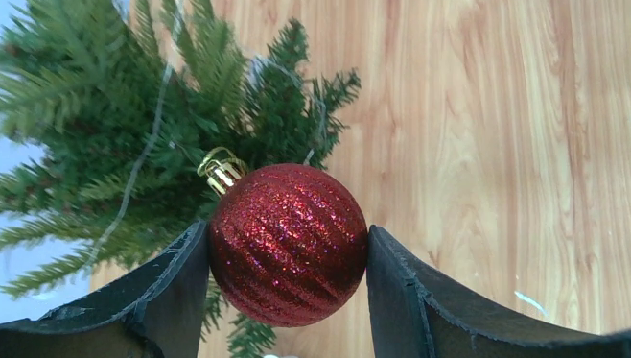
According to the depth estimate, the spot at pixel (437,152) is four hundred eighty-six millimetres from the camera.
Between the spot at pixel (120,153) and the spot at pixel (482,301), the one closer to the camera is the spot at pixel (482,301).
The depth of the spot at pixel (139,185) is one hundred seventy-nine millimetres.
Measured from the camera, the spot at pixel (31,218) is one hundred ninety-four millimetres away.
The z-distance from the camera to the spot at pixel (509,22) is four hundred eighty-nine millimetres.
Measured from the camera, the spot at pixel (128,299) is eighty millimetres away.
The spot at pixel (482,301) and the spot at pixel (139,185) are one hundred forty-seven millimetres apart.
